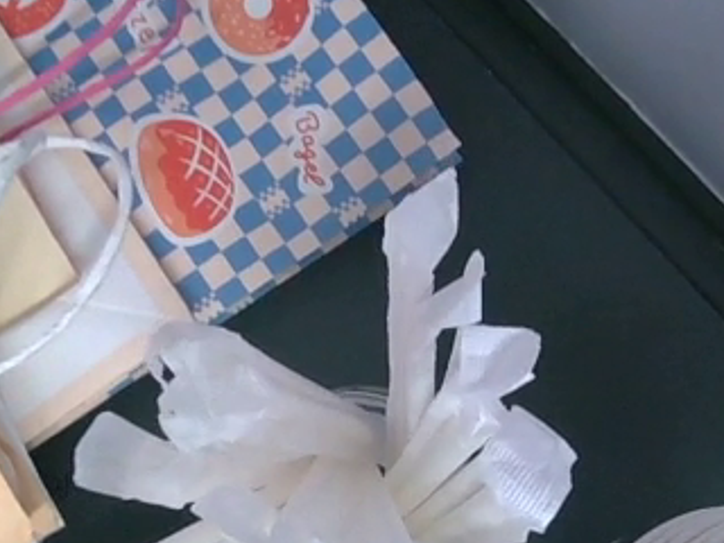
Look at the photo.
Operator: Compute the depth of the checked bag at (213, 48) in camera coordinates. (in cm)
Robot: roughly 38.5 cm
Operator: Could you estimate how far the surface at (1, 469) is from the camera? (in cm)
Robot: roughly 32.2 cm
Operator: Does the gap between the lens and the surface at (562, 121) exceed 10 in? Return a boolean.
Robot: true
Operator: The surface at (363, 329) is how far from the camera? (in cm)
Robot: roughly 37.3 cm
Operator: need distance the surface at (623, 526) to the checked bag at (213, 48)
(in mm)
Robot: roughly 260 mm
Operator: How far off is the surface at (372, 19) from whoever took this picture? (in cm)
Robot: roughly 37.5 cm
